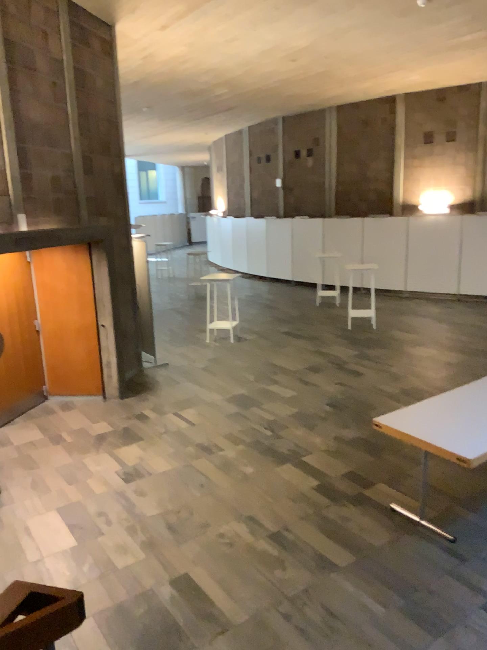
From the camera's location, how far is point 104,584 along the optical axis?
356 cm

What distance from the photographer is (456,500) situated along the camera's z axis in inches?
171

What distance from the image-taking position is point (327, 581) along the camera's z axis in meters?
3.51

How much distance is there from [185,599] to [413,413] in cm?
221

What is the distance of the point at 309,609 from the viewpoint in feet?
10.7

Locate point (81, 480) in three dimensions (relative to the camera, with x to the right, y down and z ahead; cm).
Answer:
(-147, 147, 488)

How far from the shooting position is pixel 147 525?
4.18 meters

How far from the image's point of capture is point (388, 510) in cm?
425

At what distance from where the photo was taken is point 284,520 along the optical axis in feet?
13.7

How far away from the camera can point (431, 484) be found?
4582mm

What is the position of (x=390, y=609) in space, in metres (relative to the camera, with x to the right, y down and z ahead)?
(0.90, 1.76, 3.25)

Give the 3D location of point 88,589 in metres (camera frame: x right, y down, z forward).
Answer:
(-1.01, 1.77, 3.51)

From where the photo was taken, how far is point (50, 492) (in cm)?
470

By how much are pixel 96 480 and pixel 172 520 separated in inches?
39.4
